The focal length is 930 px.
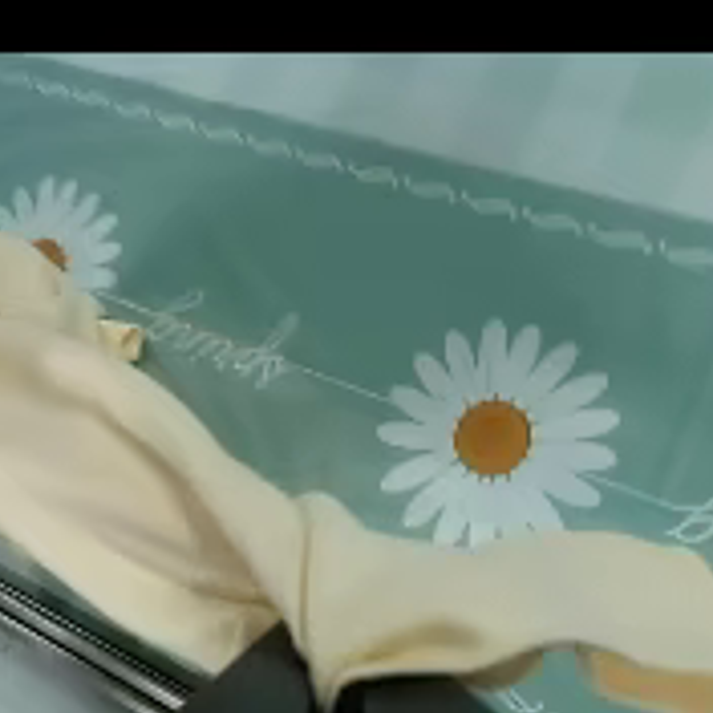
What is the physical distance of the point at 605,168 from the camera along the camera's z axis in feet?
1.593

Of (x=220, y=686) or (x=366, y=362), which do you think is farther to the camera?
(x=366, y=362)

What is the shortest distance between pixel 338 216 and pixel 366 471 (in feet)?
0.484

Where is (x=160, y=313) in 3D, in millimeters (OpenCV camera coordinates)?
(-120, -26, 568)

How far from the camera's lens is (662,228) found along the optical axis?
1.532ft

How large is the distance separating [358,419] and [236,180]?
6.68 inches

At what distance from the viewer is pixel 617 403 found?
1.492 feet

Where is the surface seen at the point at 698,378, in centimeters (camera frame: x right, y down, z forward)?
(16.0, 1.1, 44.4)

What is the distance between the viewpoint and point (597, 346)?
466 millimetres

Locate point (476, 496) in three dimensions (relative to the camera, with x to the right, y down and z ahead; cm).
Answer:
(6.1, 7.1, 47.0)

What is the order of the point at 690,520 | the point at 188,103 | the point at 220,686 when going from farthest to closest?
the point at 188,103, the point at 690,520, the point at 220,686

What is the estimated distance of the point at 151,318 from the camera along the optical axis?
1.871ft

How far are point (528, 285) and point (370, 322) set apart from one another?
0.087 m

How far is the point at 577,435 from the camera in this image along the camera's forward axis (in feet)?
1.506

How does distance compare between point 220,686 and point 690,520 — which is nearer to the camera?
point 220,686

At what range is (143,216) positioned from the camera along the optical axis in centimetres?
58.9

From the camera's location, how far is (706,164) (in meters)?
0.466

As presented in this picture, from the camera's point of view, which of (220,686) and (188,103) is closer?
(220,686)

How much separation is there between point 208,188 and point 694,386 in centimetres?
30.4

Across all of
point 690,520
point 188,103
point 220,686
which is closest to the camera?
point 220,686

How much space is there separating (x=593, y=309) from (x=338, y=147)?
17.7cm

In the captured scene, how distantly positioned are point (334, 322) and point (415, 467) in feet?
0.314

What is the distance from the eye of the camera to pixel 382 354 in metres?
0.507
